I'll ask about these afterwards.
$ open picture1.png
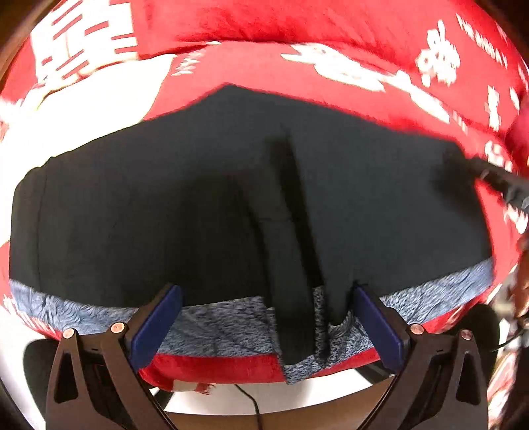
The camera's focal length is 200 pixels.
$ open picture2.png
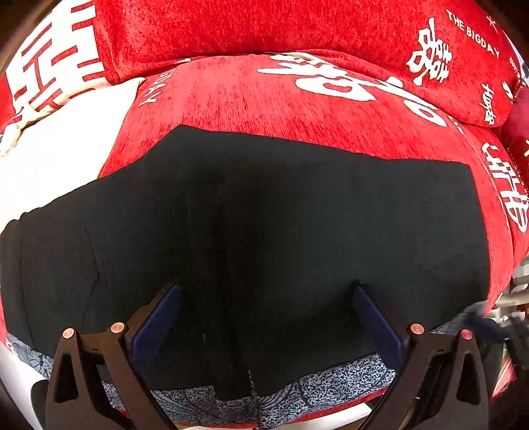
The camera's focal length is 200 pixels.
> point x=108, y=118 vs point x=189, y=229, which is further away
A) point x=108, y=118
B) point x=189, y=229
A
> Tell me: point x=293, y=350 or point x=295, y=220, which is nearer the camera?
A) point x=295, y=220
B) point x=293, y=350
B
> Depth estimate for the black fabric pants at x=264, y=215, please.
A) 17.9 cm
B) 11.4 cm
B
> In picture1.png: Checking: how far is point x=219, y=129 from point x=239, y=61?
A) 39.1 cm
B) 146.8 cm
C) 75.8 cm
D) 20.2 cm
D
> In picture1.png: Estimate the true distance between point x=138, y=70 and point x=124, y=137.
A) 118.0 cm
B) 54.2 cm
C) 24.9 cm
C
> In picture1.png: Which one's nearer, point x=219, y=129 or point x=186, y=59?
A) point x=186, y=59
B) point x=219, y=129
B
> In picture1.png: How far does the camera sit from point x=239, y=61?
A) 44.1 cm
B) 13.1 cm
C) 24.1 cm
C
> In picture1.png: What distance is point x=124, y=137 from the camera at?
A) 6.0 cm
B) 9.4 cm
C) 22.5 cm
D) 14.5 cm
D
